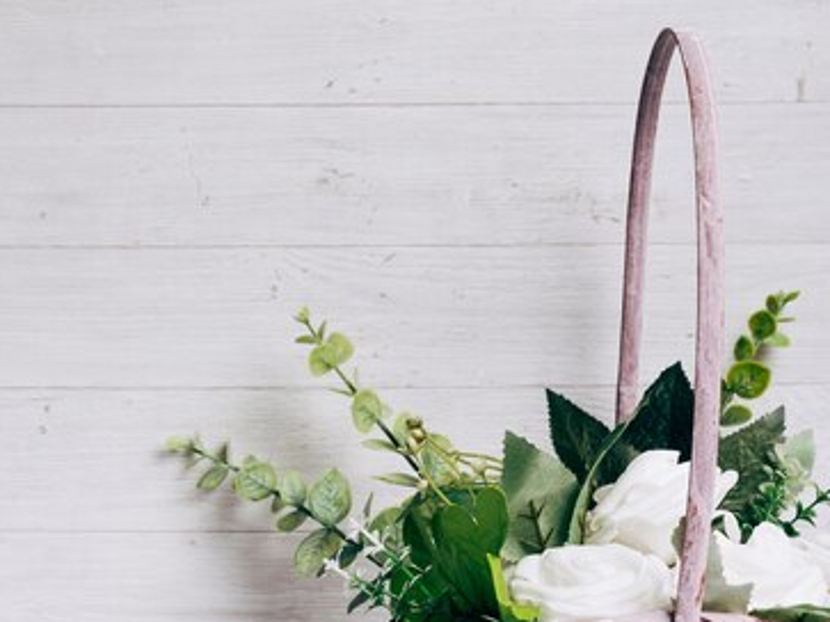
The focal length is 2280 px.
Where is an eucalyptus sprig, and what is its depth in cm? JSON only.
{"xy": [387, 424], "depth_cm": 114.5}
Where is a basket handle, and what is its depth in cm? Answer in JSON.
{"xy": [700, 353], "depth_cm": 91.9}
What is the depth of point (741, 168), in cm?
115.4
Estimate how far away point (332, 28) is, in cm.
115.2
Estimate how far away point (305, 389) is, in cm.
115.5
